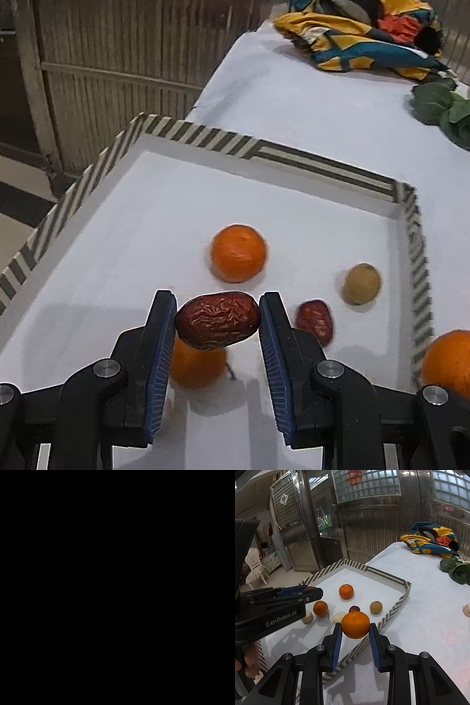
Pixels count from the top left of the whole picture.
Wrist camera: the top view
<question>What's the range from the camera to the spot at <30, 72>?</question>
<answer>88.2 centimetres</answer>
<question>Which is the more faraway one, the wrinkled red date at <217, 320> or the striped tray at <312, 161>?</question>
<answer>The striped tray</answer>
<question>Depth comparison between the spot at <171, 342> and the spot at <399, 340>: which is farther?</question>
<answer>The spot at <399, 340></answer>
